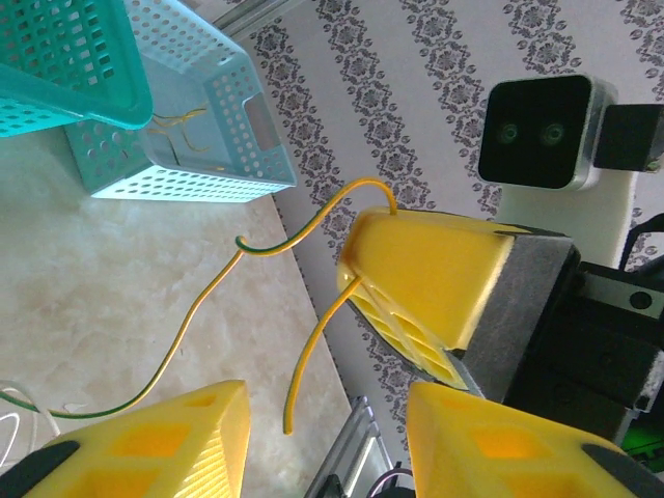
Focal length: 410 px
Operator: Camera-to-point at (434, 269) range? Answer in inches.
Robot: ~4.2 inches
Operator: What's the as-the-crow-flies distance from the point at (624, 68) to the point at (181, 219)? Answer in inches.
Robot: ~25.3 inches
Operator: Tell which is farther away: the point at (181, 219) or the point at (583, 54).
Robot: the point at (583, 54)
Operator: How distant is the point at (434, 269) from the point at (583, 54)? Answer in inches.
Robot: ~26.3 inches
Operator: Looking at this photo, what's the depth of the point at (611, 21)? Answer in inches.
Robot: ~22.8 inches
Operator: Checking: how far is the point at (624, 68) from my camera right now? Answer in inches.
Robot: ~22.8 inches
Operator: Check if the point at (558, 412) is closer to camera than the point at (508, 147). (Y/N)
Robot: Y
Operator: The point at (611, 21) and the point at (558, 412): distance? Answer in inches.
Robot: ~26.7 inches
